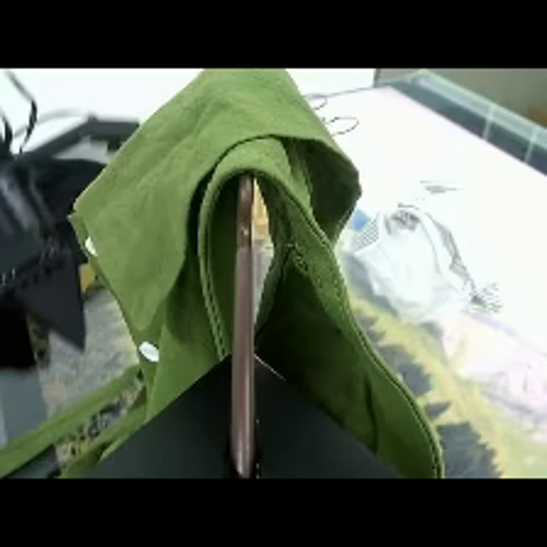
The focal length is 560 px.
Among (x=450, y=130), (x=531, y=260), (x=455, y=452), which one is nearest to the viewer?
(x=455, y=452)

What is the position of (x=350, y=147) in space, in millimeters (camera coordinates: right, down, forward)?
(204, -281, 1008)

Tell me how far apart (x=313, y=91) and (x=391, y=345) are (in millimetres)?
771

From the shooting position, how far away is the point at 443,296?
2.107 ft

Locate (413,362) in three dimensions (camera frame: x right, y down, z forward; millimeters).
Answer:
(195, 65, 620)

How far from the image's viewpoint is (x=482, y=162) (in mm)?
950

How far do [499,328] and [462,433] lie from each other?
0.524 ft

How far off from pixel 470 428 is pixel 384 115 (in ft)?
2.46

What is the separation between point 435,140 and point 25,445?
857mm

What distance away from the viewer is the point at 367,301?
0.70 metres

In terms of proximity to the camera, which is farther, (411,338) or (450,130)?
(450,130)

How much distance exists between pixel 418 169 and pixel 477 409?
1.647 feet

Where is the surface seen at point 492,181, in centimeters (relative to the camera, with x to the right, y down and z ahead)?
(40.7, -19.4, 89.6)

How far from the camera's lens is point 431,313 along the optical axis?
25.77 inches

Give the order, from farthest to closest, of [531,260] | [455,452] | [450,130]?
[450,130] → [531,260] → [455,452]

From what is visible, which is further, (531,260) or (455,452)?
(531,260)

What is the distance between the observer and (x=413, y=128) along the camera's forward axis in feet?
3.49

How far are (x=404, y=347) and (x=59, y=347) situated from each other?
0.40 metres

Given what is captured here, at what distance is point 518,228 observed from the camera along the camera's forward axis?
0.79 m

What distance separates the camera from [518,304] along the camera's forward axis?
67.1cm

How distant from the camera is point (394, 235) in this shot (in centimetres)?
67.4

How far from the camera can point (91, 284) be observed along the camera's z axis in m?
0.73

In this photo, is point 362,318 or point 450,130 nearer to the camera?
point 362,318
